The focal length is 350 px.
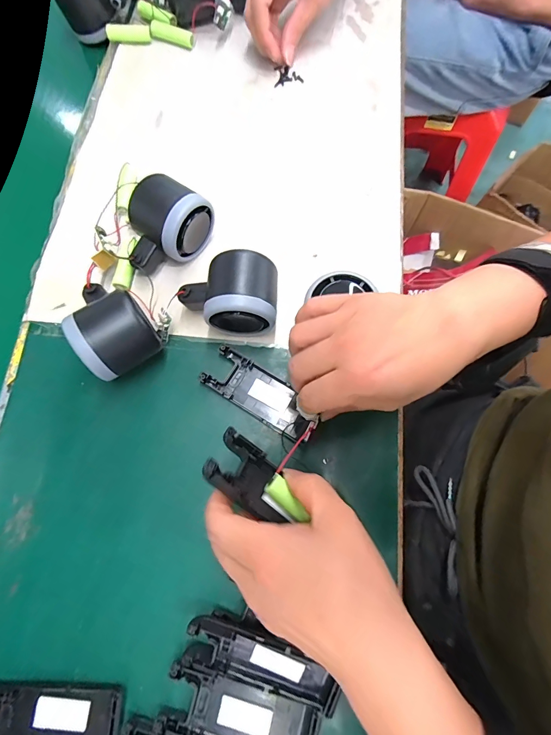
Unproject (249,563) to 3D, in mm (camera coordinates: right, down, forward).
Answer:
(-13, 100, 178)

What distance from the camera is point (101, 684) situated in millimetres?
244

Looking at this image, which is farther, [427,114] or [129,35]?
[427,114]

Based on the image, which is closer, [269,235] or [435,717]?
[435,717]

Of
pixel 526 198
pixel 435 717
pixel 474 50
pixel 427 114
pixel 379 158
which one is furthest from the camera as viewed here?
pixel 526 198

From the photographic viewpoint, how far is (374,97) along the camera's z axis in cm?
38.3

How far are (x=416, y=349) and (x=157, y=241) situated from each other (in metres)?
0.23

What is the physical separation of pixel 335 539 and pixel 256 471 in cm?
7.0

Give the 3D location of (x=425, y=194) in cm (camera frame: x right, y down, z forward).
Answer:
(32.0, -36.9, 74.5)

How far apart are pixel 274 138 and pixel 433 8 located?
468mm

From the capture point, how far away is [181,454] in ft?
0.97

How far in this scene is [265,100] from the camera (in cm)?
39.7

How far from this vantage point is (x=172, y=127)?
383 mm

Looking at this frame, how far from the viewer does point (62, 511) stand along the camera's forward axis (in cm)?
27.3

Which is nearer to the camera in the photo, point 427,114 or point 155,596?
point 155,596

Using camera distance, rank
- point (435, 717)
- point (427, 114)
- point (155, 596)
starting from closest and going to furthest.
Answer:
point (435, 717), point (155, 596), point (427, 114)

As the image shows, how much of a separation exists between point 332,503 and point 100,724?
22.1 cm

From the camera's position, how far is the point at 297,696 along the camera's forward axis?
0.23m

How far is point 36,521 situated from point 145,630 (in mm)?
117

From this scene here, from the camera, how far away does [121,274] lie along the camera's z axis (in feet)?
1.06

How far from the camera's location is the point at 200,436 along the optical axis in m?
0.30

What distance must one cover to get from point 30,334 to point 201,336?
0.16 m

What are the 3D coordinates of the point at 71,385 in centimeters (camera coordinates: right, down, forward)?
(-17.9, 1.6, 30.6)
